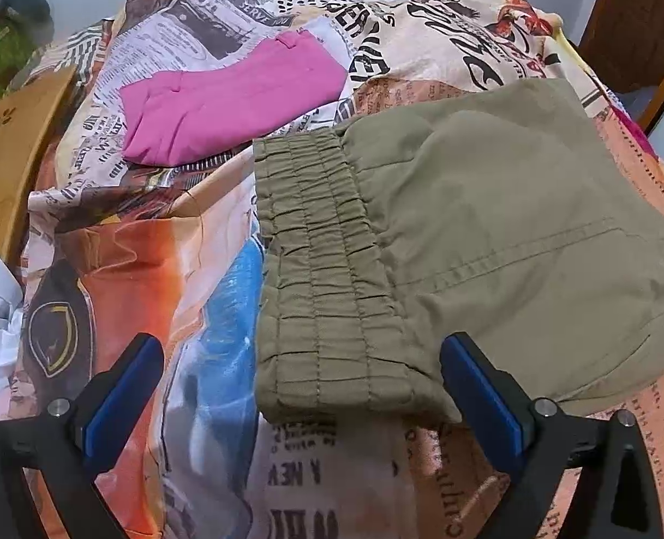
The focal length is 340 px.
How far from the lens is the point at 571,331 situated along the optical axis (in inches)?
4.41

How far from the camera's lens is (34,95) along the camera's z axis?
0.38 metres

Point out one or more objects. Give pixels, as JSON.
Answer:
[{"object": "bedspread", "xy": [213, 272]}]

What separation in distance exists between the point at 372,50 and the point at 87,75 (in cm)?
64.1

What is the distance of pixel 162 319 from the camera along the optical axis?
8.33 inches

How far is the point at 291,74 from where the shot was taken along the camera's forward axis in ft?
1.03

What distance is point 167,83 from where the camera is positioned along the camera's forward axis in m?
0.33

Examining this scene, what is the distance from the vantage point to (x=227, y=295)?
182mm

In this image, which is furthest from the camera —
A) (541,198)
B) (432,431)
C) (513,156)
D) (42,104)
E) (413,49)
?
(42,104)

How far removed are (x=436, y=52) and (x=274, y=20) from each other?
0.30 metres

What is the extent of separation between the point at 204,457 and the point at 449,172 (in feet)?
0.61

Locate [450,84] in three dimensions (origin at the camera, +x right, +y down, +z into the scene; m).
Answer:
(0.119, -0.174, 0.273)

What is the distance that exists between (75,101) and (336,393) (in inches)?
27.18

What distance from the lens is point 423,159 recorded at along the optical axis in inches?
6.37

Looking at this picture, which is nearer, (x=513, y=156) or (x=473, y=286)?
(x=473, y=286)

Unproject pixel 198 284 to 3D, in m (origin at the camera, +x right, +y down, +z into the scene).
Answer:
(-0.094, 0.011, 0.223)

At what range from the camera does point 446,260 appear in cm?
13.7

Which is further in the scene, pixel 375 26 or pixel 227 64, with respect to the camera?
pixel 227 64
